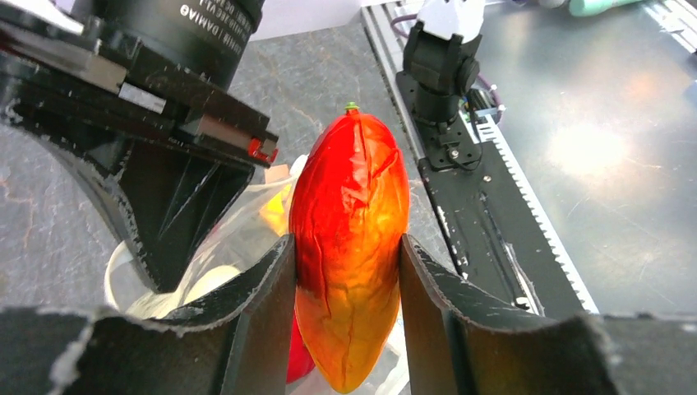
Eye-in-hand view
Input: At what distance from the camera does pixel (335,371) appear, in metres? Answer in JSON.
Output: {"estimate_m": 0.140}
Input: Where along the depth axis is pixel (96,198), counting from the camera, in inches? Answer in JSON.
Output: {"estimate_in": 5.6}
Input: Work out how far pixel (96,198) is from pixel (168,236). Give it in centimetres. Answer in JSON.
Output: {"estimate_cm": 3.3}
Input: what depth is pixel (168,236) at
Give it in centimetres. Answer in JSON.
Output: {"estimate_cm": 16.3}
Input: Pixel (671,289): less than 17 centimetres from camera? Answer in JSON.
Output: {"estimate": false}
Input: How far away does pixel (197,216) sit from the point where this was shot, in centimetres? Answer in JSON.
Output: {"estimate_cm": 17.4}
